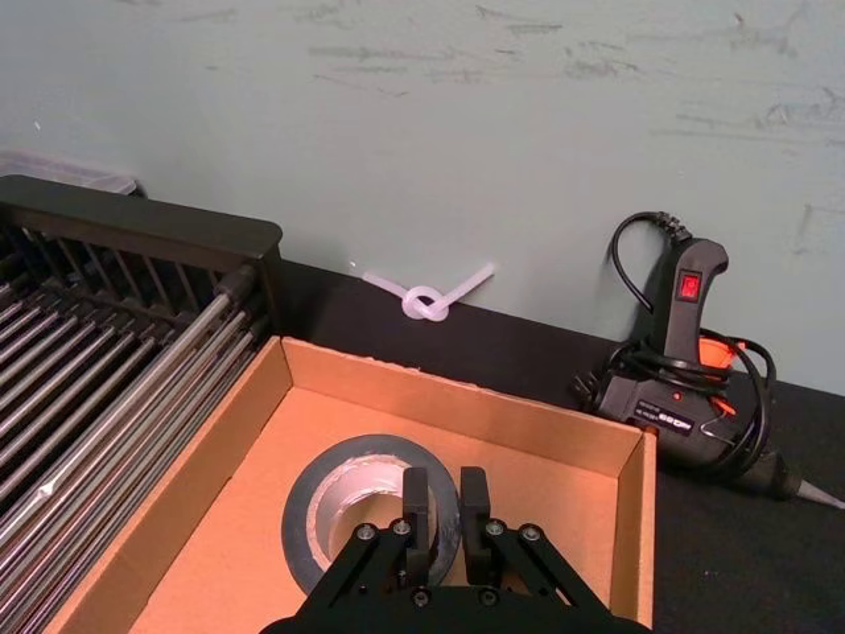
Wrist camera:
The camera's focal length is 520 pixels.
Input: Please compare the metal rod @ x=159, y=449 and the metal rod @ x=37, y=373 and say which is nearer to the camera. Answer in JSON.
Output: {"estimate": "metal rod @ x=159, y=449"}
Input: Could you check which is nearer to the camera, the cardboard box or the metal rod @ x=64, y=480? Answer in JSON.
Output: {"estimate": "metal rod"}
